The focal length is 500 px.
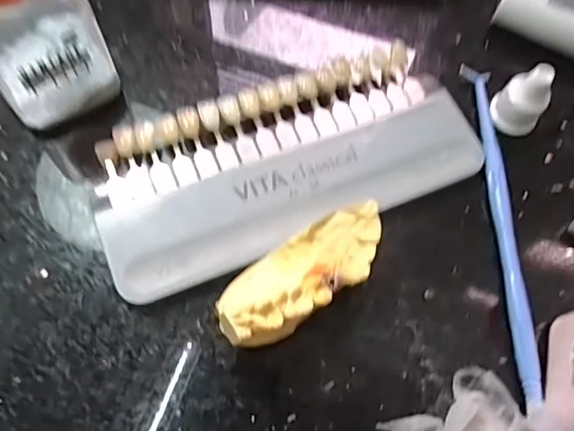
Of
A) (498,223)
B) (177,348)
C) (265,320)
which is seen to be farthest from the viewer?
(498,223)

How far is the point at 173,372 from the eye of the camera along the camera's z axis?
165 mm

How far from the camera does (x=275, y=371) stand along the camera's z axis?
0.168 m

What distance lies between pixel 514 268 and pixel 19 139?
0.646ft

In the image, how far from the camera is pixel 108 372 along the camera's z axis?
0.540 feet

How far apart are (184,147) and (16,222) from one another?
6.7 cm

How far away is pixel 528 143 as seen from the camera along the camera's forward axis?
211 millimetres

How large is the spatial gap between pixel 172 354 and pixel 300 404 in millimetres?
46

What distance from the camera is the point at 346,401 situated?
0.165 metres

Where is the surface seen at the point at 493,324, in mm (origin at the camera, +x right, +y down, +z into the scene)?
(74, 39, 178)

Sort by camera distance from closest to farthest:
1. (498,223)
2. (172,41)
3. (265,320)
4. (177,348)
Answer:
1. (265,320)
2. (177,348)
3. (498,223)
4. (172,41)

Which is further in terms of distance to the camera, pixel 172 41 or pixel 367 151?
pixel 172 41

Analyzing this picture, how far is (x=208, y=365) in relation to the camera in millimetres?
167

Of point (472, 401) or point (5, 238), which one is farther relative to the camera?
point (5, 238)

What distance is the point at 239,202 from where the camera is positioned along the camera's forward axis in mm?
185

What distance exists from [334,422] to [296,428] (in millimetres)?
12

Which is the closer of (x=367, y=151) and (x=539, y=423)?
(x=539, y=423)

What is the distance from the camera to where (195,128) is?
194 mm

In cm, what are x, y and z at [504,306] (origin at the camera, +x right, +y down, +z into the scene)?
(7.9, 3.3, 18.0)

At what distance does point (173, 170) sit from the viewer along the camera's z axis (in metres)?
0.189

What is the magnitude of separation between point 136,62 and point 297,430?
0.527 ft

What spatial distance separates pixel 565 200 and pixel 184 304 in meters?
0.155

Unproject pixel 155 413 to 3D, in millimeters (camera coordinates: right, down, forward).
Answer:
(-43, 64, 161)
